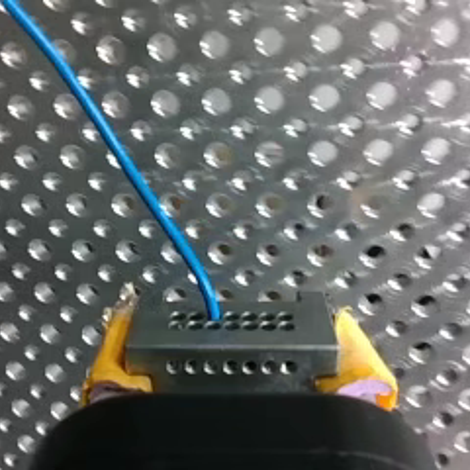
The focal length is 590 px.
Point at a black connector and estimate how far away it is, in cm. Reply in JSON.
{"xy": [232, 333], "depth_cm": 12.4}
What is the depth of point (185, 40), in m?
0.217
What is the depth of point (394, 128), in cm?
21.2
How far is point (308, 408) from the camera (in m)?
0.084
